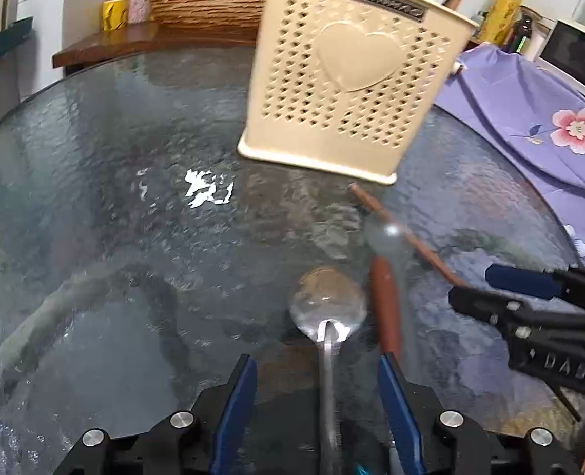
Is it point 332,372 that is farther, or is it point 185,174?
point 185,174

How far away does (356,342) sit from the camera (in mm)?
149

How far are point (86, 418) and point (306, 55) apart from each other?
0.235 m

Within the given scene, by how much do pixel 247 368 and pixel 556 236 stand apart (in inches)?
15.98

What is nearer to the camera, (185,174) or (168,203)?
(168,203)

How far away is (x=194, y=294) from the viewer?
15.1 centimetres

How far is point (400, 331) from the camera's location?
0.144 m

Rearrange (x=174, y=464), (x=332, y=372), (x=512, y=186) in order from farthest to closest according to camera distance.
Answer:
(x=512, y=186), (x=332, y=372), (x=174, y=464)

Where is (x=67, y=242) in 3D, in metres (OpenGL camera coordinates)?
(-0.136, 0.002, -0.156)

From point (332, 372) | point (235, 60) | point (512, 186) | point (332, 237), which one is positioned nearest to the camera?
point (332, 372)

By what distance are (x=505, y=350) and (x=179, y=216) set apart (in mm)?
226

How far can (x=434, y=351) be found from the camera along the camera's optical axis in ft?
0.500

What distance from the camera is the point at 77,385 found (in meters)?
0.104

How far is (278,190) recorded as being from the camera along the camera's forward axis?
0.223 meters

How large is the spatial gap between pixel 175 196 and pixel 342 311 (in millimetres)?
131

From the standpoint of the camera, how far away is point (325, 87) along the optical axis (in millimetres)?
203

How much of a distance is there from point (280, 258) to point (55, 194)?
175 millimetres

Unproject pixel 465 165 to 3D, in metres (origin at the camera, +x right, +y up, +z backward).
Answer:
(0.216, 0.098, -0.352)

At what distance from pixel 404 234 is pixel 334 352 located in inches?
4.52

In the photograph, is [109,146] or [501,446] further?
[109,146]

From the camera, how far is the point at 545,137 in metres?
0.597

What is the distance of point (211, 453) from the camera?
0.063 m

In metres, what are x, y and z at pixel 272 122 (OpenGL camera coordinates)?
(-0.016, 0.086, -0.224)
